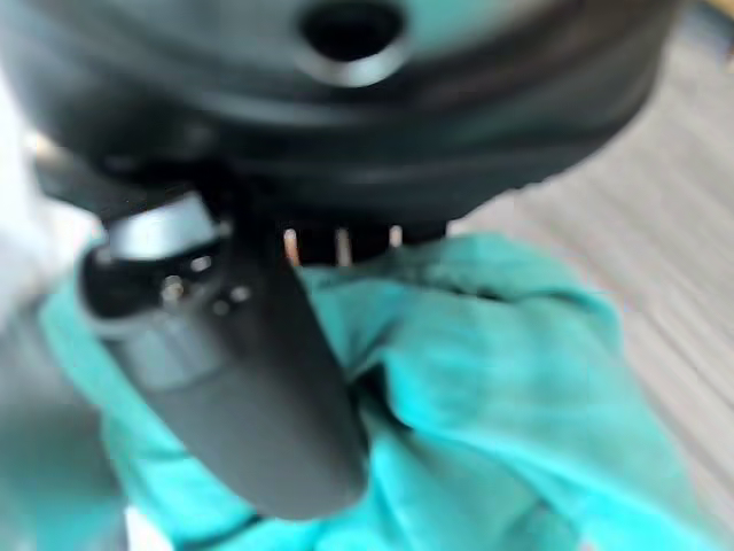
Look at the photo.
### As seen in the photo, which lies farther from the camera: point (637, 514) or point (257, 134)?
Of point (637, 514) and point (257, 134), the one farther from the camera is point (637, 514).

### Compute the depth of point (104, 379) in camera coordinates. (Unit: cm)
The camera sees point (104, 379) at a depth of 8.5 centimetres.

### What is the range offset of point (86, 455) behind point (68, 348) (cm)?
Compared with point (68, 348), point (86, 455) is farther from the lens by 4.6 centimetres.

### What is the distance between point (460, 327) and point (637, 514), measured point to point (cm)?
Point (637, 514) lies at a distance from point (460, 327) of about 5.5 centimetres.

### I'd like the distance from the camera to point (492, 240). (Unit: cm)
The camera's distance to point (492, 240) comes out to 10.1 centimetres.

### So how far away from us is point (460, 327) in this picture (cm)?
Along the camera's viewing axis, point (460, 327) is 8.2 centimetres out.

